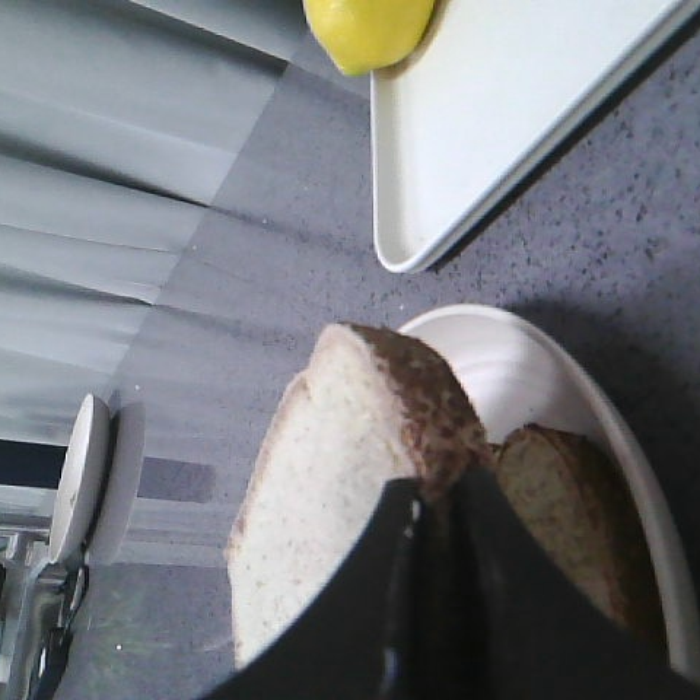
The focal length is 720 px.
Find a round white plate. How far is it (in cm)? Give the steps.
Position in the image: (85, 458)
Opposite edges: (63, 561), (99, 400)
Size in the image = sqrt((99 - 63)^2 + (561 - 400)^2) = 165 px
Real size: about 20.1 cm
Distance from the camera = focal length * real size / size in the image = 720 * 20.1 / 165 = 87.7 cm
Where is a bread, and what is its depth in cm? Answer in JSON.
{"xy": [376, 411], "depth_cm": 13.1}
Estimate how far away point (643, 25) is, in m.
0.199
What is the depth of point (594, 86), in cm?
21.3
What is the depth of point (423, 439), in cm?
11.8
